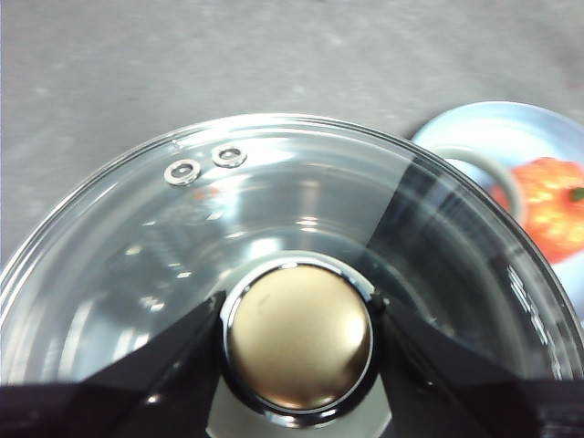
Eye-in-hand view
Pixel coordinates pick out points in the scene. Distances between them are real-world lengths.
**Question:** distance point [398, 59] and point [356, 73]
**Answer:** 4.9 cm

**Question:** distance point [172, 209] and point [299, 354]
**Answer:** 11.6 cm

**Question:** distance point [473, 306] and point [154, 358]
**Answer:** 13.8 cm

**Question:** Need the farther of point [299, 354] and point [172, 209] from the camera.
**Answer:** point [172, 209]

